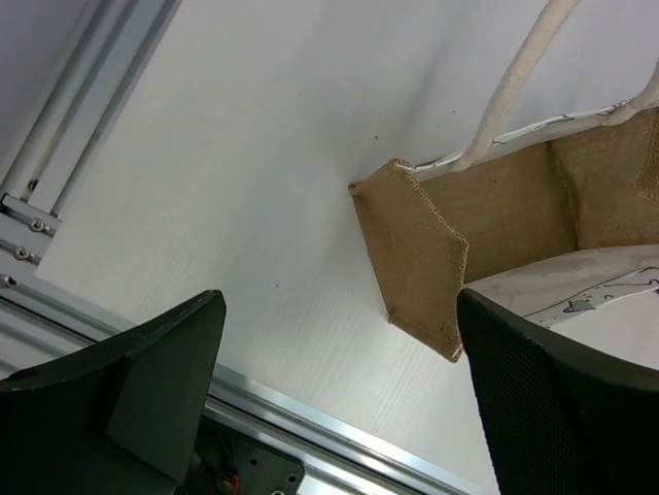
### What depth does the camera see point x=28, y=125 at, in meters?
0.376 meters

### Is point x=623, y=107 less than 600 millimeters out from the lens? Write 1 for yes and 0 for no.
1

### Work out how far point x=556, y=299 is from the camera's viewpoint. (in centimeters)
28.1 centimeters

